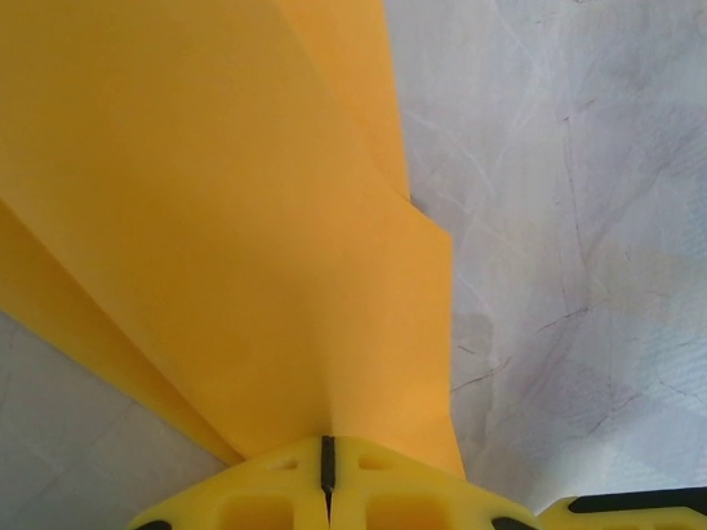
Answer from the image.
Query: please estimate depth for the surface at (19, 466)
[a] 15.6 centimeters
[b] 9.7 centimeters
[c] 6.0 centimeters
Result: [c]
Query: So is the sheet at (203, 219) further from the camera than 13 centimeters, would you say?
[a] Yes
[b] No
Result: [b]
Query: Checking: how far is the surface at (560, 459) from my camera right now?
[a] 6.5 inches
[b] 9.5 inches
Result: [a]
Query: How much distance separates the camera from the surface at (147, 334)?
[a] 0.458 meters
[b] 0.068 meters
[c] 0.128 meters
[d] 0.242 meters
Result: [b]
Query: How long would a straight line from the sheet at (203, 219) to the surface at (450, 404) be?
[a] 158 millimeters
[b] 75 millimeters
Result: [b]
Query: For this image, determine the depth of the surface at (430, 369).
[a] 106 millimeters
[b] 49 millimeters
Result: [a]
